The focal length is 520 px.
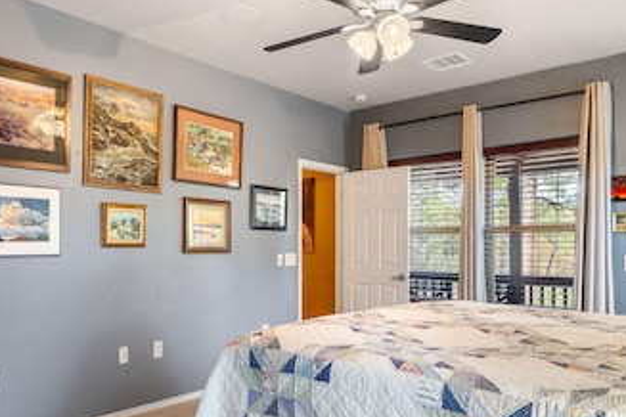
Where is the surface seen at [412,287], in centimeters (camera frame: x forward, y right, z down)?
(508, 92, 78)

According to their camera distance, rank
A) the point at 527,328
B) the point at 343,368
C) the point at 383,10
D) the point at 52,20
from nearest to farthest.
the point at 343,368
the point at 527,328
the point at 383,10
the point at 52,20

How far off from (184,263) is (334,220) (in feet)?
7.71

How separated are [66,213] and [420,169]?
11.1 ft

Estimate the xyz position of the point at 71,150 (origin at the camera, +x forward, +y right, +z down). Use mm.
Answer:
(3152, -1551, -370)

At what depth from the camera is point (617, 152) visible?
4.31 m

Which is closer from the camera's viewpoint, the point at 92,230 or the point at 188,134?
the point at 92,230

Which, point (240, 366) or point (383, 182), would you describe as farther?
point (383, 182)

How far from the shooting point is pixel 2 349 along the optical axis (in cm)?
272

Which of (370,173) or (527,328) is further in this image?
(370,173)

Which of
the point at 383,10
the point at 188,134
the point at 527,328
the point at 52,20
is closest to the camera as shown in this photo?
the point at 527,328

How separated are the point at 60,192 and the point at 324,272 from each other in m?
3.86

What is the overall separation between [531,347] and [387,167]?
373 centimetres

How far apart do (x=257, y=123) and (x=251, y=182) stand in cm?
54

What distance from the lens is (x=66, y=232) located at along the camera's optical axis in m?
3.08

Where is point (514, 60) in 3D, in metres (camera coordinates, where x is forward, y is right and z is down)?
(4.37, 1.51, -1.12)

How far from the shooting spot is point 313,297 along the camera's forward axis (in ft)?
21.6

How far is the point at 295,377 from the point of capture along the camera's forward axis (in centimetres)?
155

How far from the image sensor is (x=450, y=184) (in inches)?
200

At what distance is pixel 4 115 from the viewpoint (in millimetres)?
2813

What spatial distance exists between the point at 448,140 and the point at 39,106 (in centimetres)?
355

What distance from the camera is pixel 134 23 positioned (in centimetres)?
339

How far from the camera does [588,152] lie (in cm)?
432
